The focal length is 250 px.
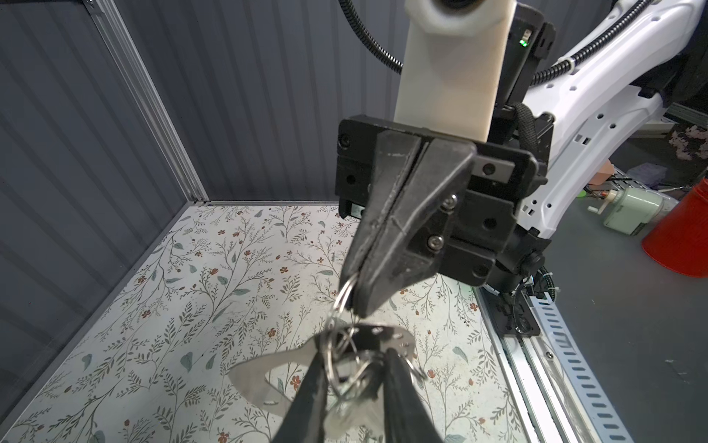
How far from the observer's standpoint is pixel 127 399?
1.197 feet

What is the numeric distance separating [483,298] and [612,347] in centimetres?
19.2

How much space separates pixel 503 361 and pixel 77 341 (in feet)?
2.386

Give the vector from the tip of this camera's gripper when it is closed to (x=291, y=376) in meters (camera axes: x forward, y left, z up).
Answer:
(0.288, 0.095, -0.172)

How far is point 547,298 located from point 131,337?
751 mm

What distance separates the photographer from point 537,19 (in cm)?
15.1

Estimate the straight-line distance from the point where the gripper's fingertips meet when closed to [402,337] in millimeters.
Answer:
25

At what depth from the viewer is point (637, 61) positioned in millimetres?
235

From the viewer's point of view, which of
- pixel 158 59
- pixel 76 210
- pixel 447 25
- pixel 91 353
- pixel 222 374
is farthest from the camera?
pixel 158 59

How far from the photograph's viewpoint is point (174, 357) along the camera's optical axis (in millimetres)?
407

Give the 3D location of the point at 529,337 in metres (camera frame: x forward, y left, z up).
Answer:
(0.413, -0.292, -0.181)

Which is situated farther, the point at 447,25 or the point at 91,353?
the point at 91,353

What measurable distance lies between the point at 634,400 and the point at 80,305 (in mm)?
921

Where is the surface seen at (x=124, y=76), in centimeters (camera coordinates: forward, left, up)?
(54.2, 50.3, 29.6)

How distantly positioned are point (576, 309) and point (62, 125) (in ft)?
3.153

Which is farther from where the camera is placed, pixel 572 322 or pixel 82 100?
pixel 82 100

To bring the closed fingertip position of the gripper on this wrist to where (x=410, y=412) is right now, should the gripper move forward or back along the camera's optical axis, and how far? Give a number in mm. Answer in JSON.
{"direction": "back", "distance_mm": 29}

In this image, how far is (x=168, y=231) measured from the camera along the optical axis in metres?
0.629

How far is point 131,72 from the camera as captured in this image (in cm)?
54.5

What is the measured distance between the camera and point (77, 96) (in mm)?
459

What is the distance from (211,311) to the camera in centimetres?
46.6

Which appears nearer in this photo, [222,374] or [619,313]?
[222,374]

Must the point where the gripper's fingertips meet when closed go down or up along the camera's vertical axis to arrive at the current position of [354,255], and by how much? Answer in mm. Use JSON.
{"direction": "up", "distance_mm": 41}

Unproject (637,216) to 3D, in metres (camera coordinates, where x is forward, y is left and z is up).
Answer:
(0.540, -0.618, 0.010)

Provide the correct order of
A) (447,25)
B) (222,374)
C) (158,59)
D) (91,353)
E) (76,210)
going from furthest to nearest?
(158,59), (76,210), (91,353), (222,374), (447,25)

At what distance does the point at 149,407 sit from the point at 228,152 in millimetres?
538

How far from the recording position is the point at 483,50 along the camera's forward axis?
0.354ft
